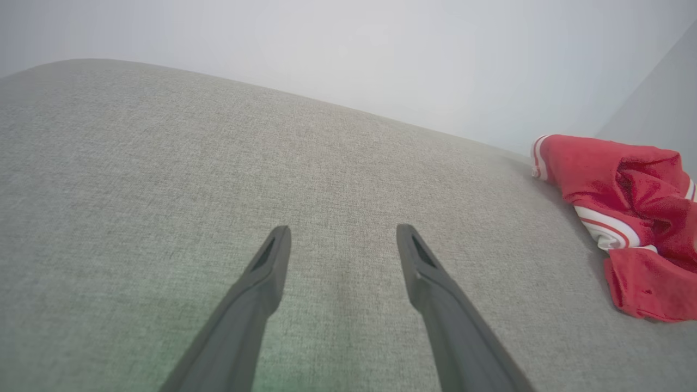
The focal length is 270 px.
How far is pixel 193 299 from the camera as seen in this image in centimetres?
12.8

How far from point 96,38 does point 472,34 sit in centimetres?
65.8

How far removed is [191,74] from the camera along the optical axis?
326 millimetres

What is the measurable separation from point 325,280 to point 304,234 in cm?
3.5

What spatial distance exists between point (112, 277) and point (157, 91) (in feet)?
0.716

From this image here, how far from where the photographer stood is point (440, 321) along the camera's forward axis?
67 mm

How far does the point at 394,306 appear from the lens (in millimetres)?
152

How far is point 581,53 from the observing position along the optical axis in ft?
1.669

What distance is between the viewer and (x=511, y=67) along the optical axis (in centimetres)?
51.9

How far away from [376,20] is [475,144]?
0.275 meters

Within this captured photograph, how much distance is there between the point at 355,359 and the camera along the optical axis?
129mm

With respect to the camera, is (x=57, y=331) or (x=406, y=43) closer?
(x=57, y=331)

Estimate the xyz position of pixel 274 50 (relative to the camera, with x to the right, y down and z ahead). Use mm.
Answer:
(-130, -280, 465)

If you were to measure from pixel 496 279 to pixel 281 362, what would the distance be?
152 mm

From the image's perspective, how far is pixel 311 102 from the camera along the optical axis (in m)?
0.347

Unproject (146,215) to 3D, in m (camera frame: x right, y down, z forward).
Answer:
(-0.118, 0.004, 0.153)

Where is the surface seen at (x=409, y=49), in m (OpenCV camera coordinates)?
(0.112, -0.292, 0.483)

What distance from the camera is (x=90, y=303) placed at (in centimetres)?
11.5

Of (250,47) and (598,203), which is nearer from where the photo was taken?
(598,203)

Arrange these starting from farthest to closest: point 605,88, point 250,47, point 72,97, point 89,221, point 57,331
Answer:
point 605,88 → point 250,47 → point 72,97 → point 89,221 → point 57,331

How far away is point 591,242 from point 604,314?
3.64 inches

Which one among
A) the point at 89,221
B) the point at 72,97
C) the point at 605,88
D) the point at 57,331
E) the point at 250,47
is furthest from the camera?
the point at 605,88

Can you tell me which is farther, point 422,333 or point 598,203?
point 598,203
